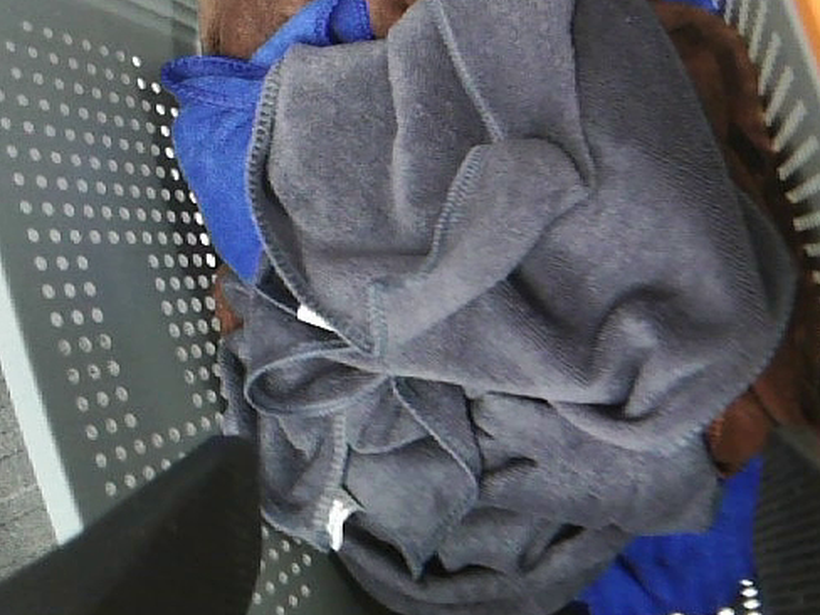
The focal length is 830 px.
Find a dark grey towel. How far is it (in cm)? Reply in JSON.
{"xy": [494, 194], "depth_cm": 25.7}
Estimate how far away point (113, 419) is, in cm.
29.9
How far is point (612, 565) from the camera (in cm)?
33.3
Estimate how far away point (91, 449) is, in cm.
28.5
